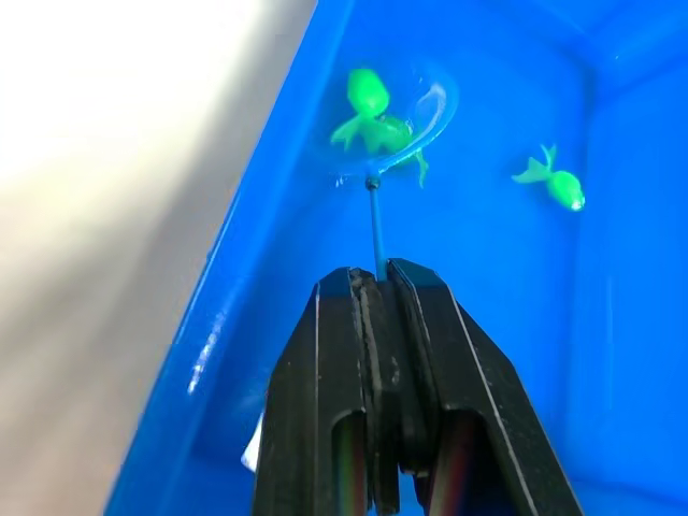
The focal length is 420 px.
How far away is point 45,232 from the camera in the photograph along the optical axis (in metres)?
0.153

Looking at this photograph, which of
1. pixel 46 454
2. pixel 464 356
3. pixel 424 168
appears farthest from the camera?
pixel 424 168

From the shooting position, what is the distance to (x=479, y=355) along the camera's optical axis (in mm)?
62

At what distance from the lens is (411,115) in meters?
0.196

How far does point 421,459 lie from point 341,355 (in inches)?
0.74

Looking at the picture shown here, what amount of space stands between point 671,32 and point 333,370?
0.277 meters

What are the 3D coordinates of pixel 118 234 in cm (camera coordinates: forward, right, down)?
(16.3, -8.8, -0.8)

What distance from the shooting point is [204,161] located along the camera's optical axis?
0.599 ft

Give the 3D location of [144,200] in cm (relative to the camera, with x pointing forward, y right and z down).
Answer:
(17.0, -8.1, -2.2)

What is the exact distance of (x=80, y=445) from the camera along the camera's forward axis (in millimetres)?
142

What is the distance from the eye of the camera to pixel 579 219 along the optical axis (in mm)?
231

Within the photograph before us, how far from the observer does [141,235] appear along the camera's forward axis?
0.166m

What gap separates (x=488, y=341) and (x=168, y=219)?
145 millimetres

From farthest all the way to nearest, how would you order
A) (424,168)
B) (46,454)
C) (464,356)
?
1. (424,168)
2. (46,454)
3. (464,356)

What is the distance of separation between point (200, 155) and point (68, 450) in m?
0.122

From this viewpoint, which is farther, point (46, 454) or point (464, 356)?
point (46, 454)

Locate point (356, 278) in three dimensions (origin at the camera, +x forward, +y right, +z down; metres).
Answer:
(0.083, 0.002, 0.005)

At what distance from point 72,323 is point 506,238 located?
0.630 ft

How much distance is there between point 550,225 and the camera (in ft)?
0.729

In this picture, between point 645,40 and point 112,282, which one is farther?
point 645,40

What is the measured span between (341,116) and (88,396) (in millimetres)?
148

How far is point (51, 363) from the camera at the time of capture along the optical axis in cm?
14.6

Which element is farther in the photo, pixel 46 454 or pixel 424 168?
pixel 424 168
